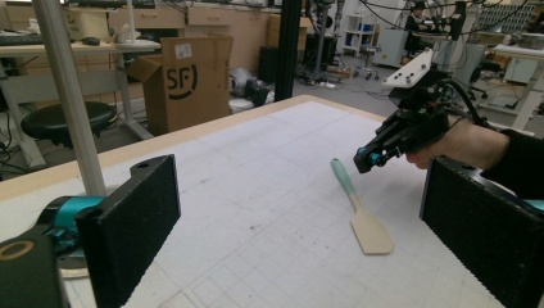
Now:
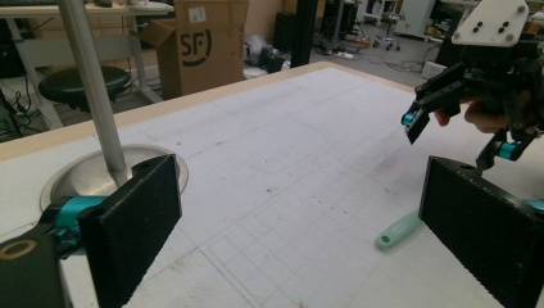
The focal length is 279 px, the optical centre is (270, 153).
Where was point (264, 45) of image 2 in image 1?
[249, 77]
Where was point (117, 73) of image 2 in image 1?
[102, 109]
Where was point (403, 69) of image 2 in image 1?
[382, 98]
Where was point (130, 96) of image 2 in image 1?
[115, 130]
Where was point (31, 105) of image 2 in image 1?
[11, 141]
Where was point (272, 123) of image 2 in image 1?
[255, 159]
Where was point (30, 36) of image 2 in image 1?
[15, 73]
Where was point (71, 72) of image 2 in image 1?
[55, 108]
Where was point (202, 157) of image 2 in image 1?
[186, 195]
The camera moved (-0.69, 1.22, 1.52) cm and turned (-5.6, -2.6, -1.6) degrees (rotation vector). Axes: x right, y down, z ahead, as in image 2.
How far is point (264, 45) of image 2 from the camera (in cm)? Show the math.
Match in image 1: (249, 77)
Lens distortion: small
Corrected for the turn = (249, 77) rotated by (5.6, 2.6, 1.6) degrees = (264, 47)
Parallax in y = 47 - 45 = 2 px, too small to triangulate
Depth ≈ 255.7 cm
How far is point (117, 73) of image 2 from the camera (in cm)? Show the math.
Match in image 1: (102, 109)
Lens distortion: small
Corrected for the turn = (102, 109) rotated by (5.6, 2.6, 1.6) degrees = (117, 78)
Parallax in y = 78 - 73 = 5 px, too small to triangulate
Depth ≈ 111.2 cm
